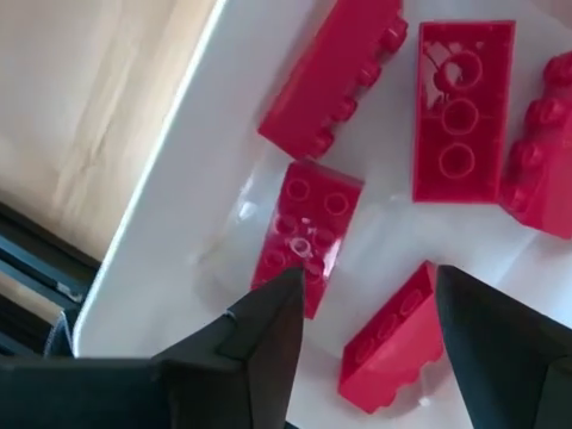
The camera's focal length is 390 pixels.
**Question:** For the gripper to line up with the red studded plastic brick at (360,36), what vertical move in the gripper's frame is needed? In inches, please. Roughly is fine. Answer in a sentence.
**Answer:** Relative to where the jaws point in the wrist view, the red studded plastic brick at (360,36) is 3 in up.

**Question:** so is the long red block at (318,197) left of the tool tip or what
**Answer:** yes

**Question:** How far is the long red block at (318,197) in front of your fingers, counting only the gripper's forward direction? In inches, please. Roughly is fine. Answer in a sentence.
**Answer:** The remaining forward travel before the fingers are even with the long red block at (318,197) is 2 in.

